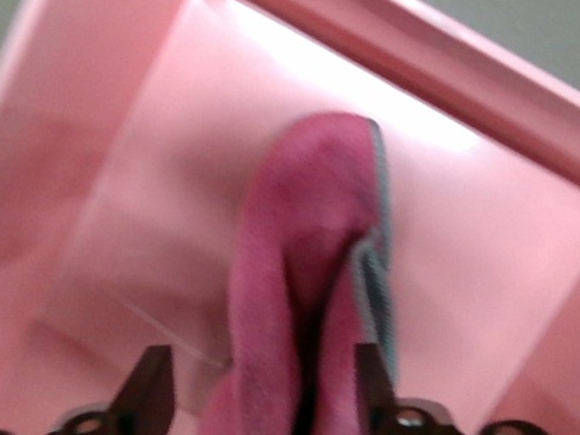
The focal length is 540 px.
How far apart sideways are the gripper tips and the bin seen at (313, 43), and in what direction, in mm?
Answer:
right by 17
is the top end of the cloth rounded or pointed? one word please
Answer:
rounded
how far is the bin seen at (313, 43) in front of gripper along the direction its pointing
Measure in mm.
Answer:
90
As viewed from the wrist camera, by how much is the bin seen at (313, 43) above or below the gripper's line, in mm?
Answer:
up by 107
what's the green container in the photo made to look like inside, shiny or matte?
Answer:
the container is pink, not green, and it looks shiny
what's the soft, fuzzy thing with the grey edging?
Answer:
it's a folded pink cloth, maybe a towel.
